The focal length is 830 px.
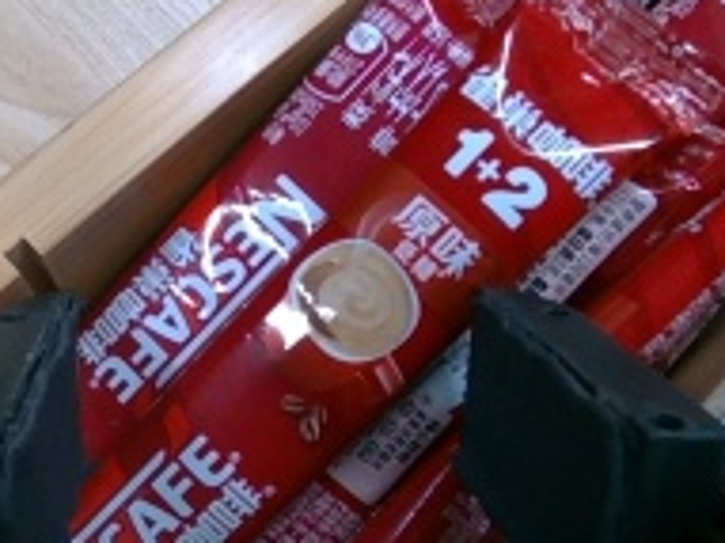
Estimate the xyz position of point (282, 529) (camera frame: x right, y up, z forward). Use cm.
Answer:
(-1.1, -3.4, 10.8)

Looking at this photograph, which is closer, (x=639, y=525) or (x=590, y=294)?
(x=639, y=525)

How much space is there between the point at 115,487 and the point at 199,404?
0.01 m

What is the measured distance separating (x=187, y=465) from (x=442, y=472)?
1.31 inches

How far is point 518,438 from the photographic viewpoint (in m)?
0.08

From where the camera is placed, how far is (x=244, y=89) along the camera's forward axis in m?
0.11

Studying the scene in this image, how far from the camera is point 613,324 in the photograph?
11.4 cm

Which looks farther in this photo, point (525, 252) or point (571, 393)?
point (525, 252)

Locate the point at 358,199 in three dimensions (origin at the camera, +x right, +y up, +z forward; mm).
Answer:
(-1, 9, 107)

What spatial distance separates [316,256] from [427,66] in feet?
0.10

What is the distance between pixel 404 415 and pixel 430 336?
0.01 m

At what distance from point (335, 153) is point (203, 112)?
1.8 centimetres

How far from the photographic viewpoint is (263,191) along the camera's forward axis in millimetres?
110

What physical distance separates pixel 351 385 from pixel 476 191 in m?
0.03

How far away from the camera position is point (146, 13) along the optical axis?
0.20 meters

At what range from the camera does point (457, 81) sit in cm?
10.8

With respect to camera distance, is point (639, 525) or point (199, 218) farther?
point (199, 218)

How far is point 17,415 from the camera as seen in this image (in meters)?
0.07

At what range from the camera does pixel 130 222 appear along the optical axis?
105 millimetres

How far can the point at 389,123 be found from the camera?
4.38 inches

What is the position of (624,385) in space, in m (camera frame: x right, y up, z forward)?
(0.021, -0.010, 0.074)
